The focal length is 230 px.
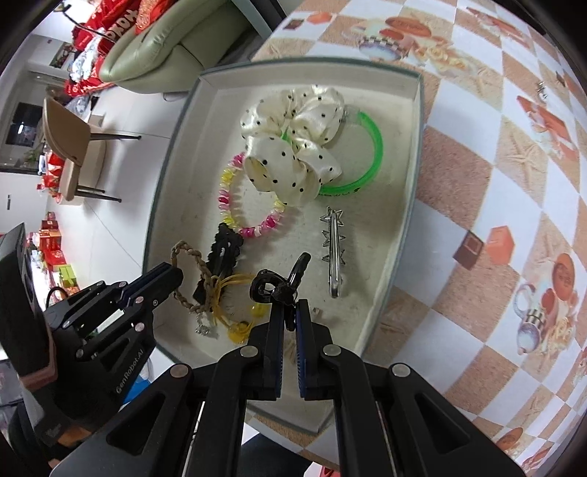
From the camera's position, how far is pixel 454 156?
0.425 feet

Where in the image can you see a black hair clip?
(223, 250)

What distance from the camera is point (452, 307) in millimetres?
135

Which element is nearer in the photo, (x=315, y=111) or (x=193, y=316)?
(x=315, y=111)

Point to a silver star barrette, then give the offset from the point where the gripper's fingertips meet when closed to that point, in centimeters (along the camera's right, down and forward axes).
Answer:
[334,252], offset (3.2, -3.5, 3.0)

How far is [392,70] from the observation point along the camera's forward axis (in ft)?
0.37

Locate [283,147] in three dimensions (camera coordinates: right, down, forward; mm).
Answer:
(-2, -55, 112)

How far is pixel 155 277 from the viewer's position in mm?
160

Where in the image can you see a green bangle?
[371,154]

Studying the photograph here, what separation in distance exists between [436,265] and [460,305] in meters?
0.04

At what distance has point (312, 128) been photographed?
128 millimetres

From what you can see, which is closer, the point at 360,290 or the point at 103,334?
the point at 103,334

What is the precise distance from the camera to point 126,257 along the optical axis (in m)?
1.19

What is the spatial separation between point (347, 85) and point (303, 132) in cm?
8.1

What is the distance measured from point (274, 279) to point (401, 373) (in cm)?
8.6

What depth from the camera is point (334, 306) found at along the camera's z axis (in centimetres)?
16.5

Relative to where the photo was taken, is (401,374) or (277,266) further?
(277,266)

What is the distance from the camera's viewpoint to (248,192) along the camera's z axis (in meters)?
0.18

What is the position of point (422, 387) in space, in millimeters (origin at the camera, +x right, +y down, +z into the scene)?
(44, 44, 54)

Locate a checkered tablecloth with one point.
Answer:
[514, 183]

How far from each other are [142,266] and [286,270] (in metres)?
0.15

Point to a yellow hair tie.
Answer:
(239,293)

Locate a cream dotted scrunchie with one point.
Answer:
[293,143]
